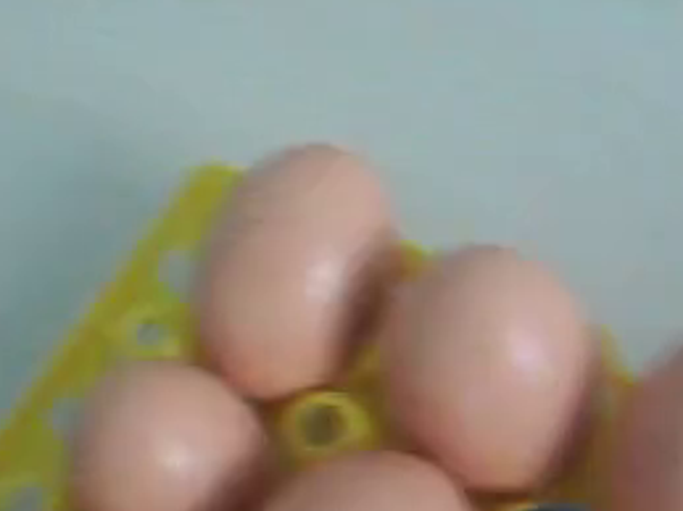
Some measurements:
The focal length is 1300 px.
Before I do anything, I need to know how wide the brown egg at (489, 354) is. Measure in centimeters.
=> Looks like 4.1 centimeters.
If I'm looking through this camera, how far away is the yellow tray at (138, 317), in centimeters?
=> Its depth is about 29.1 centimeters.
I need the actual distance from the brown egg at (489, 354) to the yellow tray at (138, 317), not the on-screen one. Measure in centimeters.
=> Roughly 8.9 centimeters.
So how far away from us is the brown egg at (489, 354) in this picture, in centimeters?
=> I'd estimate 23.3 centimeters.
